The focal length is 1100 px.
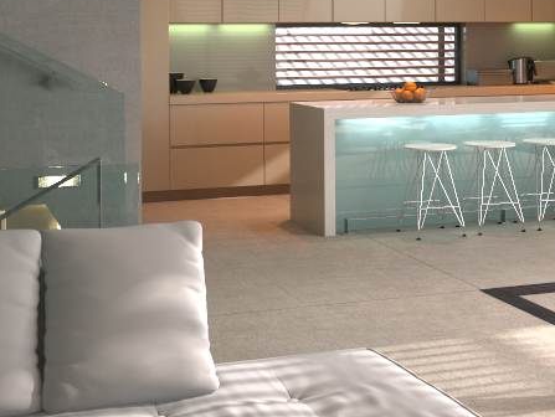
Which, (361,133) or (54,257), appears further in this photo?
(361,133)

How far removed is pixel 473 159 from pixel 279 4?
8.50ft

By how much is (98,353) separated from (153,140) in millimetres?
6387

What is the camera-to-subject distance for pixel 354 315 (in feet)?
18.6

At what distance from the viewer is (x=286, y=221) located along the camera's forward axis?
8.48 meters

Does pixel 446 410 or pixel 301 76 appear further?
pixel 301 76

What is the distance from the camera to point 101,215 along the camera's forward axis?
3.86m

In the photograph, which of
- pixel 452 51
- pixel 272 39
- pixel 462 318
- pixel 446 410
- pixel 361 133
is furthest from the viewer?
pixel 452 51

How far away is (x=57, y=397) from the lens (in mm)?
3145

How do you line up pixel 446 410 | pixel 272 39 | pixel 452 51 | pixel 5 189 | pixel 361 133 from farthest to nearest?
pixel 452 51, pixel 272 39, pixel 361 133, pixel 5 189, pixel 446 410

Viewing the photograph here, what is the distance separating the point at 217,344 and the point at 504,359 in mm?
1302

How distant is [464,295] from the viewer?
604 cm

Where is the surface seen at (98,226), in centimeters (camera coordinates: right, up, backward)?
(-61, -6, -386)

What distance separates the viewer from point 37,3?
702 cm

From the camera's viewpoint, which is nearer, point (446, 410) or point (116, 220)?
point (446, 410)

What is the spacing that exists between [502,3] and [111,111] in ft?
18.6

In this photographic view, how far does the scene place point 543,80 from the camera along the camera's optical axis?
432 inches

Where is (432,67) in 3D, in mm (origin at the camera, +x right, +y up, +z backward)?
(1563, 1405, -10941)

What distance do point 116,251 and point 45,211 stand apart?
68cm

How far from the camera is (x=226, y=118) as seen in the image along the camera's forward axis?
378 inches

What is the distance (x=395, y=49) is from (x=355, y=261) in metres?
4.31

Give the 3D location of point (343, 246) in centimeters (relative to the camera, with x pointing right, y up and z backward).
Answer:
(44, -25, -747)

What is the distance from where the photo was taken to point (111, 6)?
7.15m
